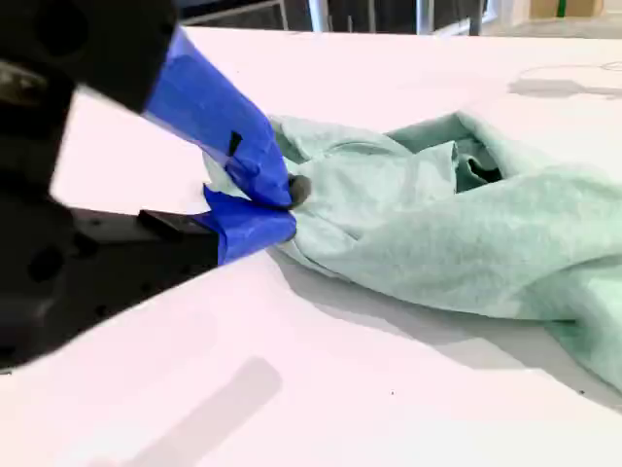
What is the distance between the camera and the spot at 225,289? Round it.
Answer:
17 cm
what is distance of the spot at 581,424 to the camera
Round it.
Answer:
11 cm
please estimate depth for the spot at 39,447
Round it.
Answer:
12 cm
